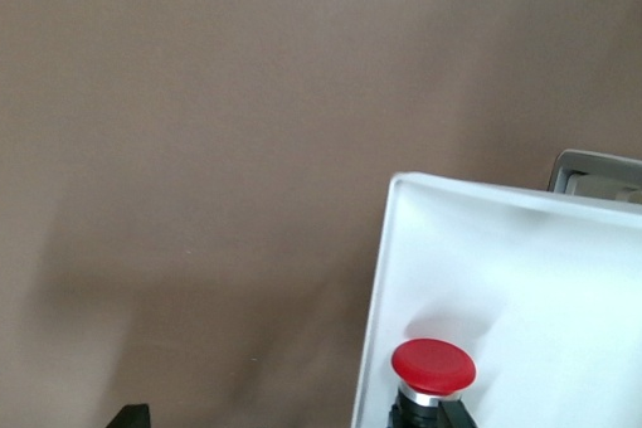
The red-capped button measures 0.03 metres across.
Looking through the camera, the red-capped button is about 0.21 metres away.
